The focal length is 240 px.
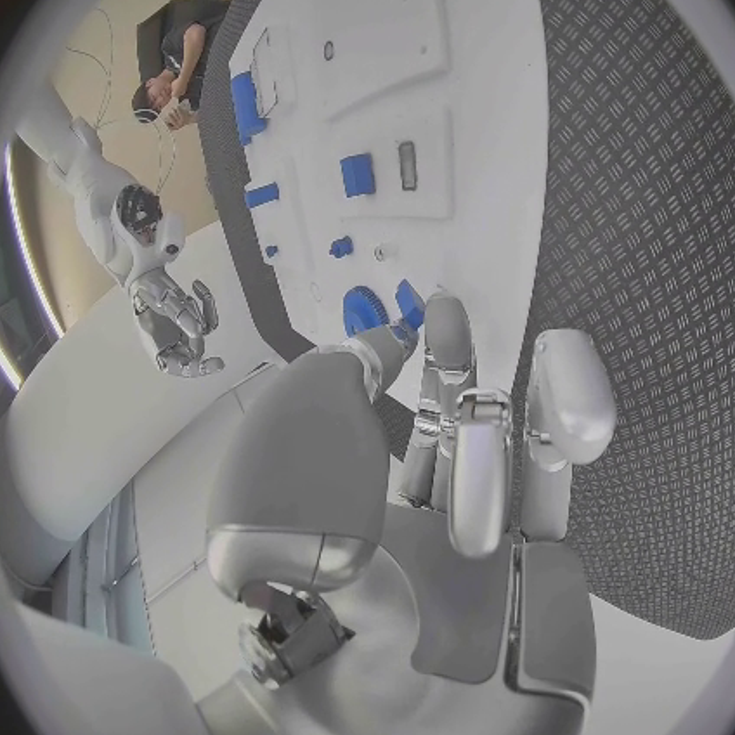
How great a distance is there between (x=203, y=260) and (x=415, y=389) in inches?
58.07

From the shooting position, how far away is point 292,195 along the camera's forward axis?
21.6 centimetres

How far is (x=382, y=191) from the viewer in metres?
0.141

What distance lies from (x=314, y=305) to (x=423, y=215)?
0.207 metres

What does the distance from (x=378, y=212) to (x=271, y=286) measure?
328mm

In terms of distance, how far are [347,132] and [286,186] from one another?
10.2 centimetres

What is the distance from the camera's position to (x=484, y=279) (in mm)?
124

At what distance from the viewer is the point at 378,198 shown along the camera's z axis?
14.6 centimetres

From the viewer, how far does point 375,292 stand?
0.204 m

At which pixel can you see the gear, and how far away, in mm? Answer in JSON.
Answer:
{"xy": [363, 312], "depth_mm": 207}

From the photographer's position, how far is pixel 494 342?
0.137m

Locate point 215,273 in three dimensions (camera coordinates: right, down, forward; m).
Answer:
(-0.927, -0.456, 1.233)

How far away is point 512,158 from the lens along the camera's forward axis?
0.271 ft

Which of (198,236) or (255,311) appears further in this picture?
(198,236)

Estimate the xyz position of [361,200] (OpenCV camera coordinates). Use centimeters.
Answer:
(-0.6, -9.9, 15.8)

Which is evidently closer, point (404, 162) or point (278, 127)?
point (404, 162)

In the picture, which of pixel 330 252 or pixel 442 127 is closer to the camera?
pixel 442 127

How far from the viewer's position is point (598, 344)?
88 millimetres
